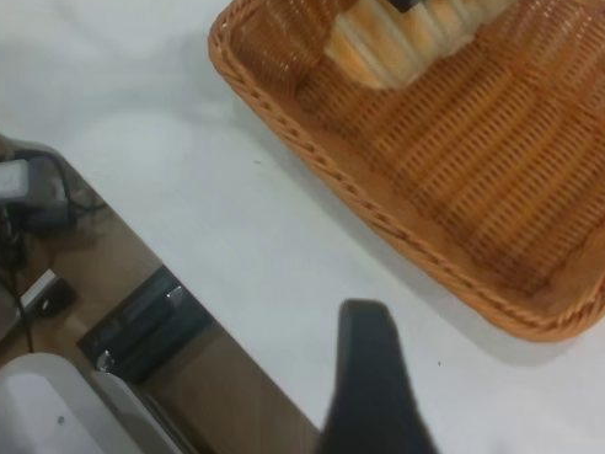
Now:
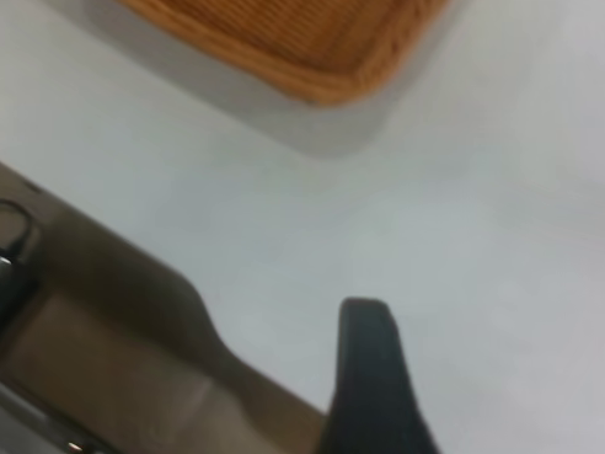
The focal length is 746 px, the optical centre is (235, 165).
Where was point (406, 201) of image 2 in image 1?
[592, 428]
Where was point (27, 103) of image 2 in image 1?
[219, 236]
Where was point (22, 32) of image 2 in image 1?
[227, 163]
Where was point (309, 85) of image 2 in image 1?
[499, 313]
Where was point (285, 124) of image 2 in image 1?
[471, 311]
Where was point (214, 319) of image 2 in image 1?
out of view
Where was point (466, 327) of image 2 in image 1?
out of view
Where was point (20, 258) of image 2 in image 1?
hidden
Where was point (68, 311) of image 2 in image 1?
[234, 351]
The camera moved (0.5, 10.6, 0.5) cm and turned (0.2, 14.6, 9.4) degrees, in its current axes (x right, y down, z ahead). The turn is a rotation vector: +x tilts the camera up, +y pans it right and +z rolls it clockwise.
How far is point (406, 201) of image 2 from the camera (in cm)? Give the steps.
Same point in image 1: (592, 428)
Lens distortion: small
Corrected for the turn = (592, 428) rotated by (-0.2, -14.6, -9.4) degrees = (414, 366)
Disparity in y = 366 - 201 = 165 px
Pixels from centre = 366 - 165 = 201 px
Depth = (focal length × move down - pixels from centre × move ahead) / disparity = (746 × 10.6 - 201 × 0.5) / 165 = (7907.6 - 100.5) / 165 = 7807.1 / 165 = 47.3 cm
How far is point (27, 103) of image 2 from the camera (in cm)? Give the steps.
Same point in image 1: (219, 236)
Lens distortion: small
Corrected for the turn = (219, 236) rotated by (-0.2, -14.6, -9.4) degrees = (37, 259)
Disparity in y = 259 - 103 = 156 px
Pixels from centre = 259 - 165 = 94 px
Depth = (focal length × move down - pixels from centre × move ahead) / disparity = (746 × 10.6 - 94 × 0.5) / 156 = (7907.6 - 47) / 156 = 7860.6 / 156 = 50.4 cm
